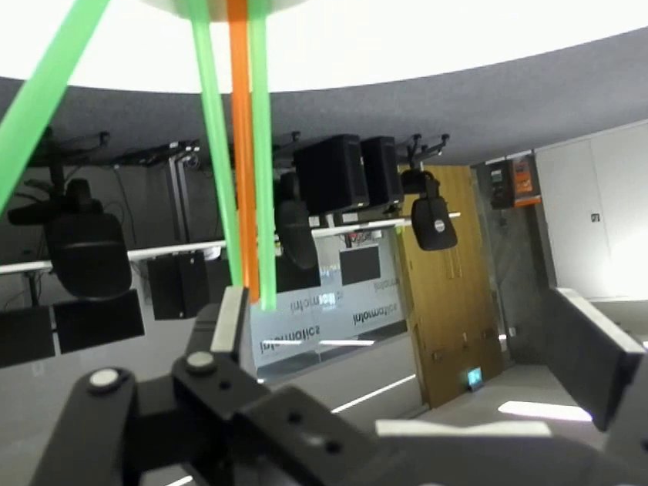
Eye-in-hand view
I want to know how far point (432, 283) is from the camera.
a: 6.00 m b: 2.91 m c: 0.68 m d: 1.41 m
a
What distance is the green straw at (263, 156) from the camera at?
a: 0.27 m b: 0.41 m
a
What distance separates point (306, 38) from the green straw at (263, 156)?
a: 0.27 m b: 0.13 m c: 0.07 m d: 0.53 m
a
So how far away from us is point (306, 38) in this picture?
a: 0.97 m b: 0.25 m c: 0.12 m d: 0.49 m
d
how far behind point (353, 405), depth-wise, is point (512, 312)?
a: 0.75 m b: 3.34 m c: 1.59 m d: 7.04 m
c
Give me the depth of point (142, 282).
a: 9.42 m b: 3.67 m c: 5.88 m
b
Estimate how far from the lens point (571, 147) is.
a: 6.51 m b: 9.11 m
a
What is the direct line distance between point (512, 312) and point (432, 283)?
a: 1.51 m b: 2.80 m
a
